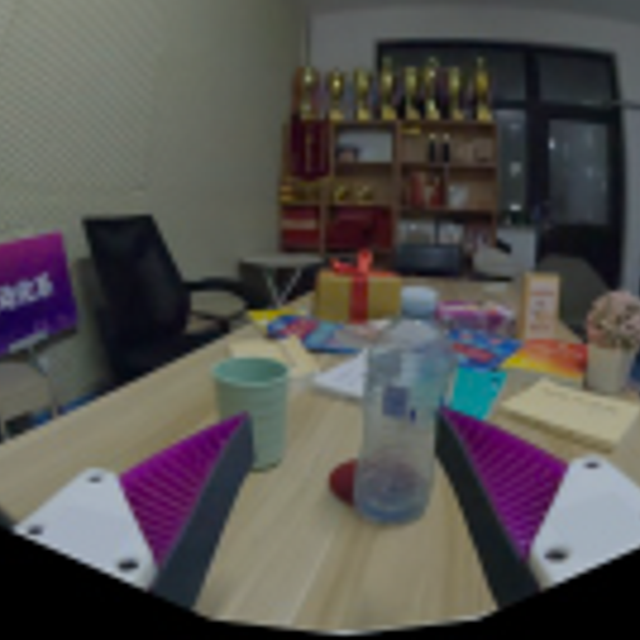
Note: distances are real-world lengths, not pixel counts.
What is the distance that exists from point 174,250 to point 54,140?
3.477 ft

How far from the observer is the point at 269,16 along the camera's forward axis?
270.8 centimetres

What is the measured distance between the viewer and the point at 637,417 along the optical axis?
466 mm

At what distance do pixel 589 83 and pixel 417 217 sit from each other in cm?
209.0

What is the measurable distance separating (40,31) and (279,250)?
9.242 feet

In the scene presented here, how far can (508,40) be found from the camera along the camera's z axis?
2.805 metres

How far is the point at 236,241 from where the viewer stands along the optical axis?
9.869ft

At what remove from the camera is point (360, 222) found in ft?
11.076

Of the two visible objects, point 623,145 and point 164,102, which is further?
point 623,145

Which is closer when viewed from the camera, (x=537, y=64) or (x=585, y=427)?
(x=585, y=427)

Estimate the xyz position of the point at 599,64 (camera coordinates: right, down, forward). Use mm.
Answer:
(2535, -2215, 2588)

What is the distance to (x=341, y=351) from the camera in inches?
31.64

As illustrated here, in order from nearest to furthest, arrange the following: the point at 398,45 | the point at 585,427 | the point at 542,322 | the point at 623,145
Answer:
the point at 585,427 → the point at 542,322 → the point at 623,145 → the point at 398,45

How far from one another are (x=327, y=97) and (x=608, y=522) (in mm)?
3853

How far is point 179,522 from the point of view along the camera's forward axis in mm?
89

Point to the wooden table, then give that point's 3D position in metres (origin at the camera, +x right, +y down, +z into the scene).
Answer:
(336, 546), at (0.011, 0.197, 0.321)

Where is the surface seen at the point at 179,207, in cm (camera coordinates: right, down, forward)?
(-84.2, -63.7, 230.6)

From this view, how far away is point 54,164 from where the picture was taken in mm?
1414
